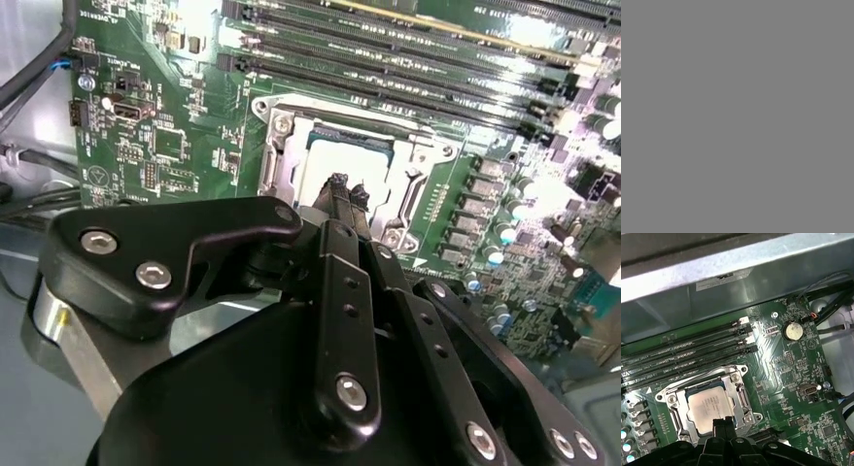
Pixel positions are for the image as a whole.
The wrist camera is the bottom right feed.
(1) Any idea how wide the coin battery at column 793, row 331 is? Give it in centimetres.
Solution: 2.3 cm
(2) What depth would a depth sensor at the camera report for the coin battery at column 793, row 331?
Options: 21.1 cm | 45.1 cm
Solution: 21.1 cm
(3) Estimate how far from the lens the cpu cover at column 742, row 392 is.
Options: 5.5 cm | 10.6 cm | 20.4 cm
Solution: 20.4 cm
